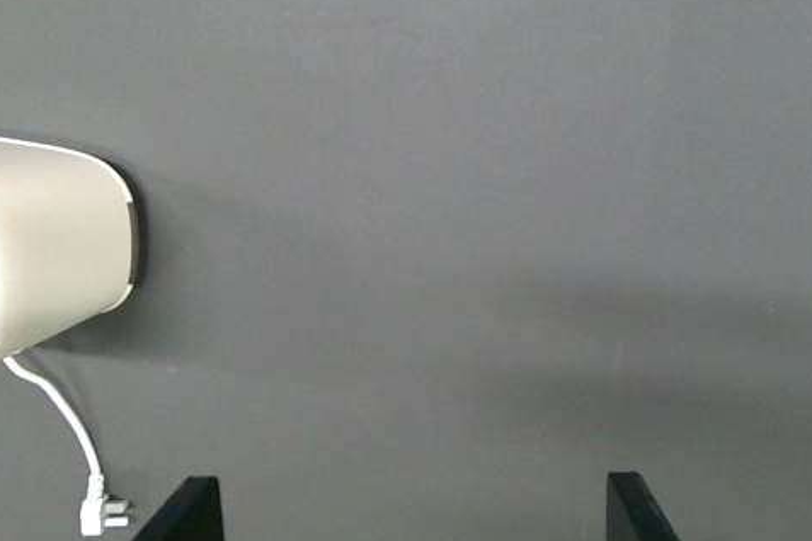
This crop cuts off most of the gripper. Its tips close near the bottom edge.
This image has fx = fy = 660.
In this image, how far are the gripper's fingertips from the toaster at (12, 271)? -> That's about 36.4 centimeters.
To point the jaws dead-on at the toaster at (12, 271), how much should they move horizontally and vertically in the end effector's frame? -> It's 26.6 centimeters to the left and 3.8 centimeters up.
